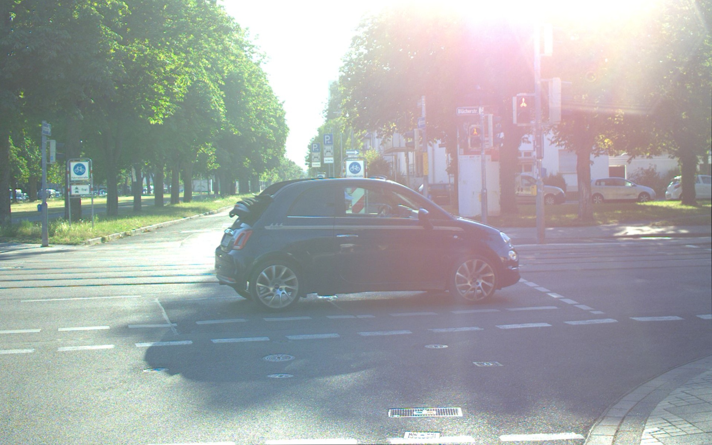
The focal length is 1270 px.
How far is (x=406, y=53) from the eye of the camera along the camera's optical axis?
4389 cm

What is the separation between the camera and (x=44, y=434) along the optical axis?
7.88 meters

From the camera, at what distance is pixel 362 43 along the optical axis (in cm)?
5686

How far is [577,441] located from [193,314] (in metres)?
7.35

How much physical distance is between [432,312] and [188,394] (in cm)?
518

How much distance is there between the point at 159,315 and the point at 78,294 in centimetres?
273

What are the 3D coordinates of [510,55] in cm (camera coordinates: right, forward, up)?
(458, 3722, 473)

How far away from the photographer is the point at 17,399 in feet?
30.1

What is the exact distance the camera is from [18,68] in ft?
117

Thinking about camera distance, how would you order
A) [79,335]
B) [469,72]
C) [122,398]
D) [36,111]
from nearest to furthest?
[122,398] < [79,335] < [469,72] < [36,111]

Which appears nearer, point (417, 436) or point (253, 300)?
point (417, 436)

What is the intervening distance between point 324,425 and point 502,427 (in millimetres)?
1141

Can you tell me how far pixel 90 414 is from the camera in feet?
27.9

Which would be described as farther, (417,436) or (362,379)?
(362,379)

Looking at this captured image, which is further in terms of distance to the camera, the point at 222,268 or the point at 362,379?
the point at 222,268

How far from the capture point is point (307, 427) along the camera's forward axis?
26.4 ft

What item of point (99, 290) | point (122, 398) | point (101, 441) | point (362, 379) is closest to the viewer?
point (101, 441)

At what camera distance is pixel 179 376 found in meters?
10.1

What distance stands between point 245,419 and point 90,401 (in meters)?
1.40

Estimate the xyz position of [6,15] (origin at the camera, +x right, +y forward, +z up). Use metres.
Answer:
(-10.91, 39.93, 6.34)

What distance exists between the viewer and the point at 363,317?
13641 millimetres

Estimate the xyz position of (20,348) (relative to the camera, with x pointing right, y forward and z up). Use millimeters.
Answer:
(-3103, 11858, -1208)

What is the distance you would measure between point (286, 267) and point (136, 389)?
453 cm
